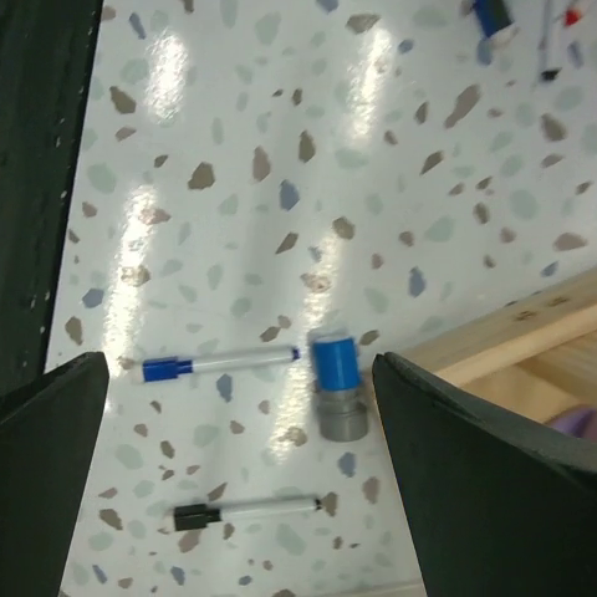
For someone standing behind the camera and facing the same way, is the blue-capped pen at pixel (214, 363) to their right or left of the blue stamp?

left

If you widened the canvas to add room next to the blue stamp on the side away from the black-capped pen at pixel (245, 510), which edge would you extend, left or right?

right

